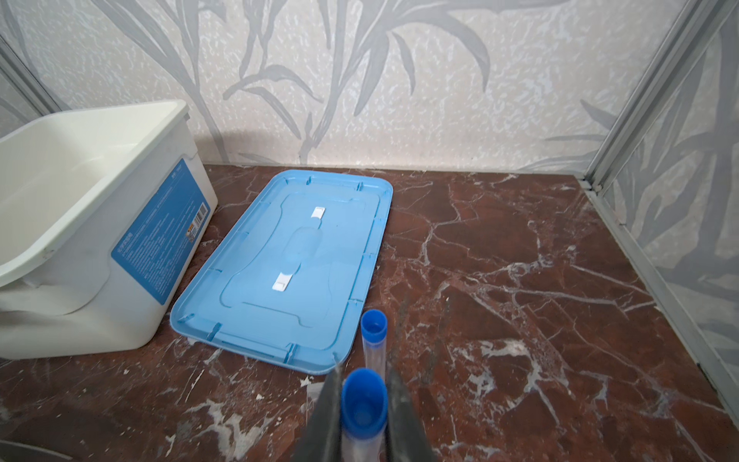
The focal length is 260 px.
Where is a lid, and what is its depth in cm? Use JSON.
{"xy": [270, 302], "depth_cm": 35.0}
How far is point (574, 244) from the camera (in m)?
0.383
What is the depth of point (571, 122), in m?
0.470
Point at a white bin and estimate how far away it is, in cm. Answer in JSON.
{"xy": [109, 196], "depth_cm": 26.8}
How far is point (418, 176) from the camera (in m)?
0.521
